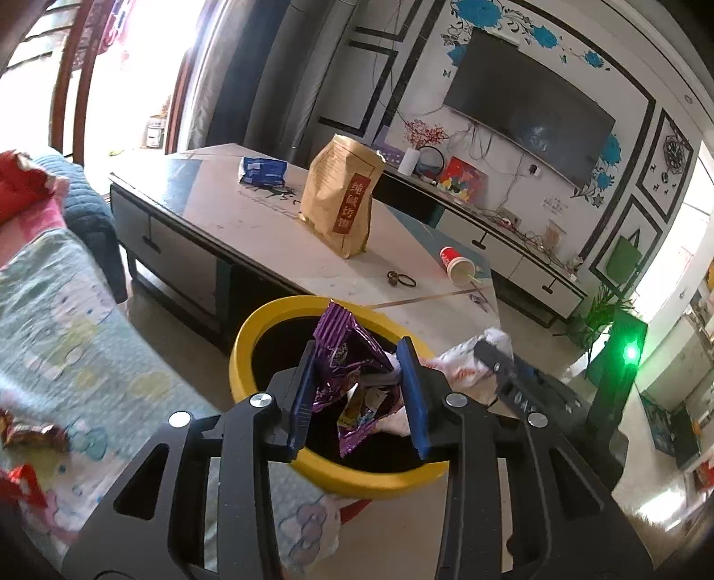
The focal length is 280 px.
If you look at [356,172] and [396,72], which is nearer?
[356,172]

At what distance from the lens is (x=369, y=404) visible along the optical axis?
11.3 cm

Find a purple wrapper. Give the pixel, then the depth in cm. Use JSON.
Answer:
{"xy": [346, 357], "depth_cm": 10.9}

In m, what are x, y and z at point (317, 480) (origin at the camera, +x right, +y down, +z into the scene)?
(-0.029, 0.141, 0.160)

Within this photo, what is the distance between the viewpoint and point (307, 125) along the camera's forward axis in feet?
6.005

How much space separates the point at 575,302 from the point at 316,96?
246.7cm

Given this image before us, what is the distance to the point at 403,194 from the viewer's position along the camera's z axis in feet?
5.624

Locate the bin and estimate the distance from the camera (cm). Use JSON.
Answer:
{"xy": [250, 353], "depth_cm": 24.3}

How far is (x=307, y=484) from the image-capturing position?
0.149 m

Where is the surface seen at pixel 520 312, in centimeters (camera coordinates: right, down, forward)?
(125.0, 21.3, 183.5)

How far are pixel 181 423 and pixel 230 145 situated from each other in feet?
4.585

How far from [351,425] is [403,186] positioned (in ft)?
5.735

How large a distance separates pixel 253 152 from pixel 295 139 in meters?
0.876

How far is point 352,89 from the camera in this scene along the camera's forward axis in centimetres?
181.5

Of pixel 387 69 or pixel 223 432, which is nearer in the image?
pixel 223 432

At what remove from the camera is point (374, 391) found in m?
0.112

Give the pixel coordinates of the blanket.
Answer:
(89, 335)

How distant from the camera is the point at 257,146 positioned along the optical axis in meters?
1.835

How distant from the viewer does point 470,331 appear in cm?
59.2

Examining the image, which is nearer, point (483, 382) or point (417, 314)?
point (483, 382)
